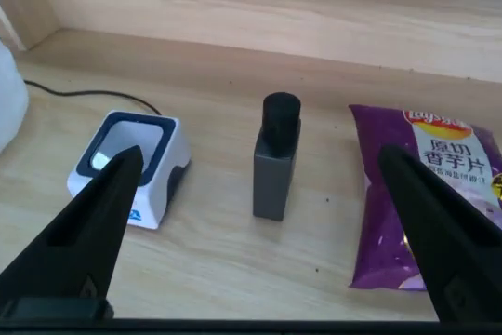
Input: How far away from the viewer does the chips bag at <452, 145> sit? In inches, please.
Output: I'd estimate 11.8 in.
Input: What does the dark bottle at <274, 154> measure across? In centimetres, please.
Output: roughly 3.5 cm
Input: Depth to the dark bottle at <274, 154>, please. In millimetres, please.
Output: Around 256 mm.
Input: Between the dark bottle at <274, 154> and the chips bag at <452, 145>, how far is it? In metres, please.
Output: Around 0.187 m, point to point.
